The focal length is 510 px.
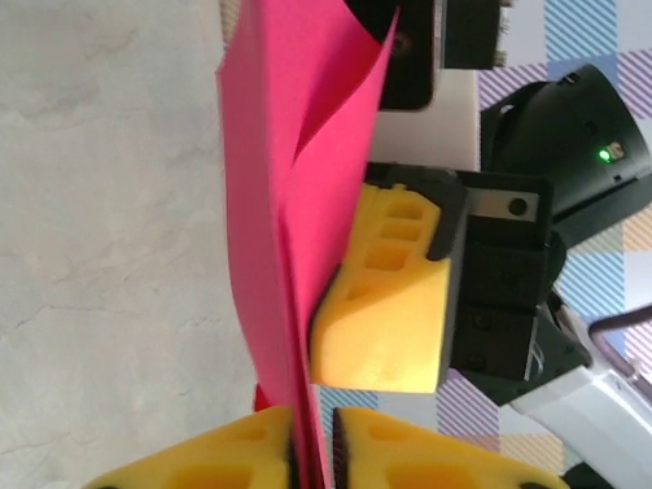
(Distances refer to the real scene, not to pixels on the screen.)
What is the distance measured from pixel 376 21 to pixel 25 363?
0.276 meters

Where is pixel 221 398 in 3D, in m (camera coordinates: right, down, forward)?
(-0.122, 0.179, 0.588)

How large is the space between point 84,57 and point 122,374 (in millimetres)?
242

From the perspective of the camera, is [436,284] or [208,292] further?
[208,292]

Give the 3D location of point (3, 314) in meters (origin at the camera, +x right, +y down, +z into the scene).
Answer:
(-0.181, 0.039, 0.278)

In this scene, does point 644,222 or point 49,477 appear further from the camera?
point 644,222

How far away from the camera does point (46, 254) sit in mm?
316

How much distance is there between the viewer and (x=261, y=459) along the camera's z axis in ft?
0.228

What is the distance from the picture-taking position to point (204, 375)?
546 millimetres

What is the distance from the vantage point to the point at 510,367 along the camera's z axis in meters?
0.170

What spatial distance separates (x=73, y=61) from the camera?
0.355 m

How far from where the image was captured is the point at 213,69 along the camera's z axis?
0.633 metres

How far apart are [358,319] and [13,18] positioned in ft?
1.033

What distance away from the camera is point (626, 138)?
0.213m

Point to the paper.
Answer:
(281, 122)

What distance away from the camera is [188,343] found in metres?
0.514

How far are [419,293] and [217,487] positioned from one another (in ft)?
0.196

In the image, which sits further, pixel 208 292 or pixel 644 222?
pixel 644 222
